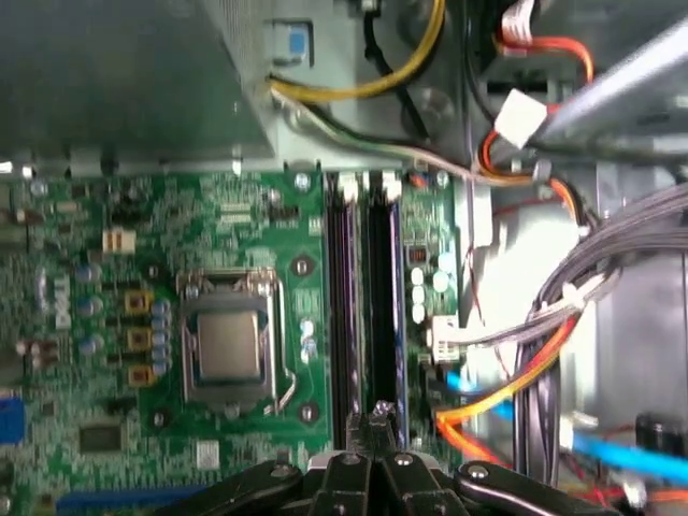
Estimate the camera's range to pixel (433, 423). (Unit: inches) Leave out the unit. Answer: 8.6
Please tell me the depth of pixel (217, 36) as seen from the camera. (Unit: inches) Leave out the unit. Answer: 4.1
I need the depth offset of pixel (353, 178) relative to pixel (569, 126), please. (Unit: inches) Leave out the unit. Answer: 3.0
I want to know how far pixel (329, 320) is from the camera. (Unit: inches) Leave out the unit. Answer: 8.5
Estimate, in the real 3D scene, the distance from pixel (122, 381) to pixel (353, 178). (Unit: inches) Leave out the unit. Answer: 6.1
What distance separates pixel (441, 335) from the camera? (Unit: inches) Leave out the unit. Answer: 7.7
